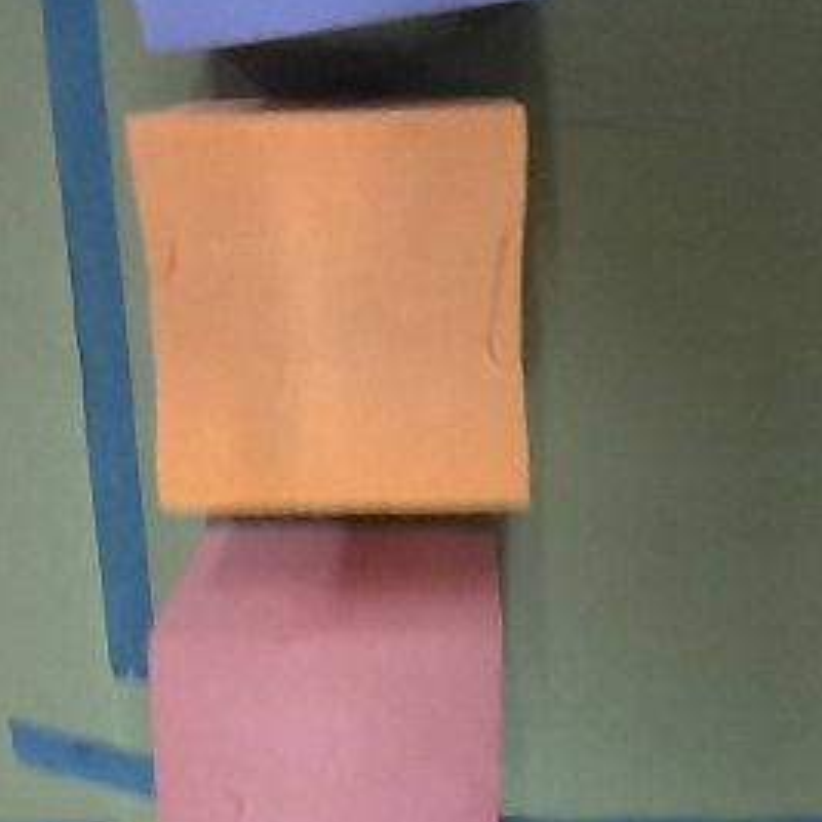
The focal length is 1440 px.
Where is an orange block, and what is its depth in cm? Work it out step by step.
Pixel: (330, 247)
Opposite edges: (326, 108), (329, 511)
Size in pixels = sqrt((329 - 326)^2 + (511 - 108)^2) = 403 px
True size: about 6.1 cm
Depth = focal length * true size / size in pixels = 1440 * 6.1 / 403 = 21.8 cm
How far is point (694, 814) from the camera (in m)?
0.311
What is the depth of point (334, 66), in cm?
26.1
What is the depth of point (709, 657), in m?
0.299
